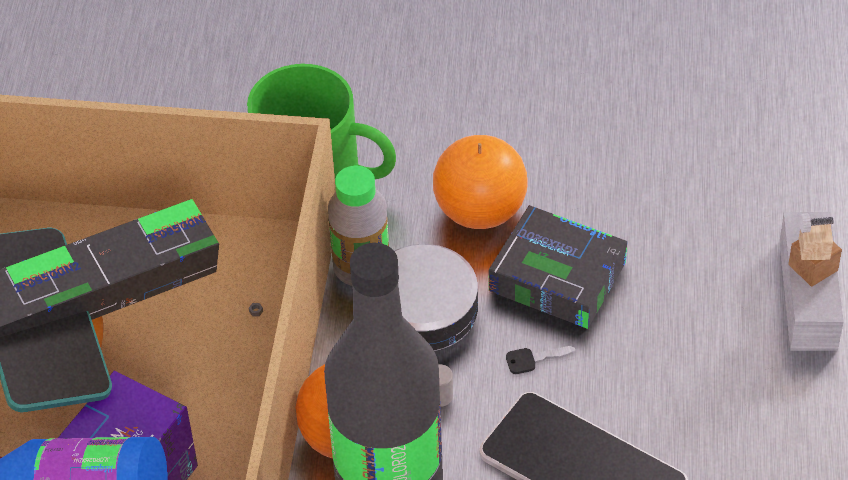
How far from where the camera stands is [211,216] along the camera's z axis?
1.816 m

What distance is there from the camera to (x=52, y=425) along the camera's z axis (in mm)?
1690

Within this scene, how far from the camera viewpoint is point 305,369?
1.699 meters

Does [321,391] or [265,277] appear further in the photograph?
[265,277]

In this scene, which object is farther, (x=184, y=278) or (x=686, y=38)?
(x=686, y=38)

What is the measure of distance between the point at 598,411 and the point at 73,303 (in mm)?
398

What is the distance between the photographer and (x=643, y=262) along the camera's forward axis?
1.778 metres

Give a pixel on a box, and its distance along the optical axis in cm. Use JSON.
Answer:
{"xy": [557, 266], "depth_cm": 174.1}

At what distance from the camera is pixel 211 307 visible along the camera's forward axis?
1757mm

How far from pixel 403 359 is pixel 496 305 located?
0.313 metres

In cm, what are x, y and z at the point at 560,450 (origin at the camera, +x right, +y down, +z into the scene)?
(10.1, 15.5, 165.7)

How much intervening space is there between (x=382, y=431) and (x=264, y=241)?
1.178 ft

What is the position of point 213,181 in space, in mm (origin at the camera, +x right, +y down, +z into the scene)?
(-167, -46, 1785)

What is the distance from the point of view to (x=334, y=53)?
6.340 ft

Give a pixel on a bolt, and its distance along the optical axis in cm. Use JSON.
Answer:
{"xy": [809, 222], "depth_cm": 167.3}

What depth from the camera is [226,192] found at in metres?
1.794

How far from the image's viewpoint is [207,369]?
1.719 meters

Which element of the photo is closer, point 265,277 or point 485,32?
point 265,277

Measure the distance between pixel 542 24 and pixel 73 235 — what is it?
0.448 meters
